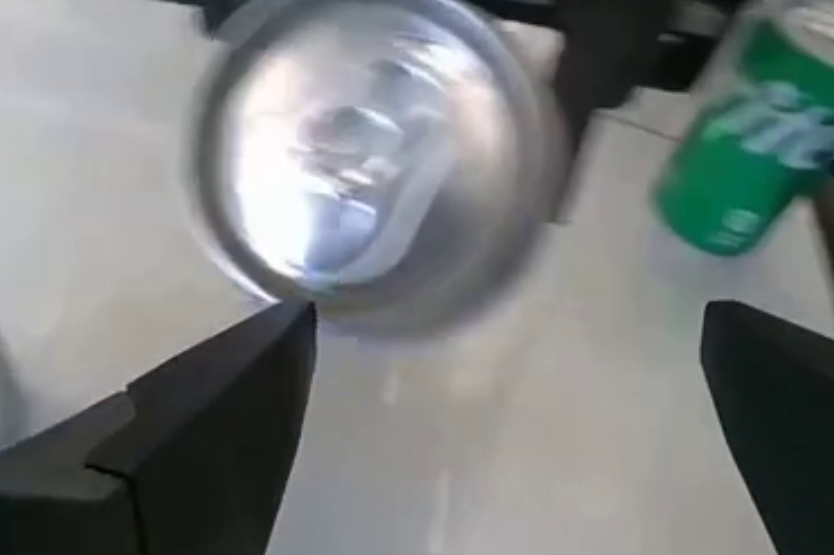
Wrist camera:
How far must you still advance to be level with the can at x=778, y=124? -> 0.199 m
how far left or right do the fingers have to go to be in line with the can at x=778, y=124 -> right 0.125 m
